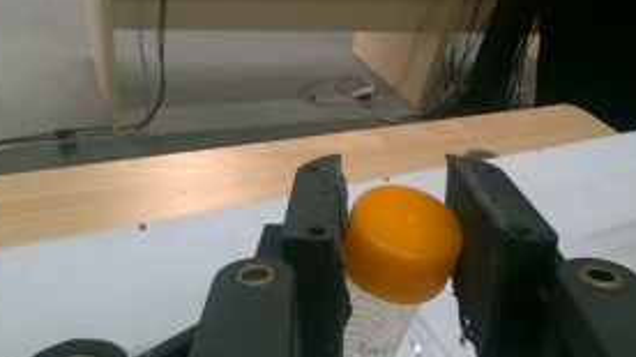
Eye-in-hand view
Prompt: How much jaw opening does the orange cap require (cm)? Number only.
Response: 2.0

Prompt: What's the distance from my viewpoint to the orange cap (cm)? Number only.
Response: 9.3

